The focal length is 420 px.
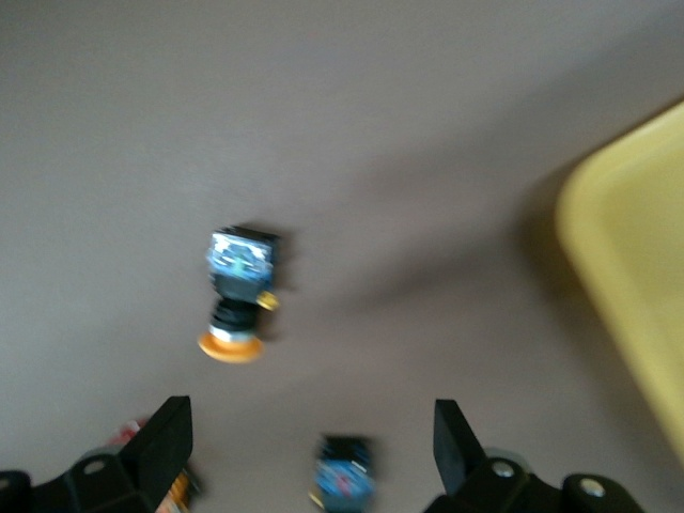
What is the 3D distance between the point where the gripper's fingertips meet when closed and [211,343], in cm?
11.8

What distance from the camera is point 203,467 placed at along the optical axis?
31.7 cm

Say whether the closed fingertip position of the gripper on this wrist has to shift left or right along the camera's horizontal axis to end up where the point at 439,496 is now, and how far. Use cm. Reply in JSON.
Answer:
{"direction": "right", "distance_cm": 3.2}

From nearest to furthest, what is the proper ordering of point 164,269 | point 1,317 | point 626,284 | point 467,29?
1. point 467,29
2. point 626,284
3. point 164,269
4. point 1,317

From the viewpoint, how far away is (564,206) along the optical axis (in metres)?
0.244

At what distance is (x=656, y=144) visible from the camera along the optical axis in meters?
0.211

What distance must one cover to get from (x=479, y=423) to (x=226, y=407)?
181 mm

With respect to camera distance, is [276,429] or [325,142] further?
[276,429]

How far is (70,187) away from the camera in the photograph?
0.894ft

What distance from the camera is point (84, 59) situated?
252 millimetres

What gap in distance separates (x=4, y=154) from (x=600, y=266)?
38.8 centimetres

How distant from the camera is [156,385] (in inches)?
11.91

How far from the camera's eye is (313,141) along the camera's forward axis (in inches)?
9.87

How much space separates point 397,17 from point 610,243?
18.1 cm

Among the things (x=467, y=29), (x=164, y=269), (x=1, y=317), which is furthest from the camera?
(x=1, y=317)

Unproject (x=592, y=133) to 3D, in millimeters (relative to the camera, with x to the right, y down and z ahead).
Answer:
(141, -71, 233)

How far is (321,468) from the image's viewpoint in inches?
10.78

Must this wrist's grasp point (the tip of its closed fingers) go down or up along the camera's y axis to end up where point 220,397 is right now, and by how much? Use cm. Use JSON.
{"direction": "down", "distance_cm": 4.2}

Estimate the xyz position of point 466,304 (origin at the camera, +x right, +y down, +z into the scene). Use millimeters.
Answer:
(78, 29, 265)

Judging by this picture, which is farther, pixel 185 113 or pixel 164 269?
pixel 164 269

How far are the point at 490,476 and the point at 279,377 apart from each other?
8.24 inches

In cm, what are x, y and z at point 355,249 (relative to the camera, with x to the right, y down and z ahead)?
(0.7, -0.5, 26.5)

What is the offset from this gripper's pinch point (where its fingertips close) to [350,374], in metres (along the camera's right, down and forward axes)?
(0.014, 0.021, 0.122)

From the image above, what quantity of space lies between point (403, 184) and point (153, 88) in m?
0.165

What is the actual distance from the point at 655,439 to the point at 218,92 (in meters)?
0.361

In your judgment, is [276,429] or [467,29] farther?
[276,429]

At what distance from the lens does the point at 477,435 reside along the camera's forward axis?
287mm
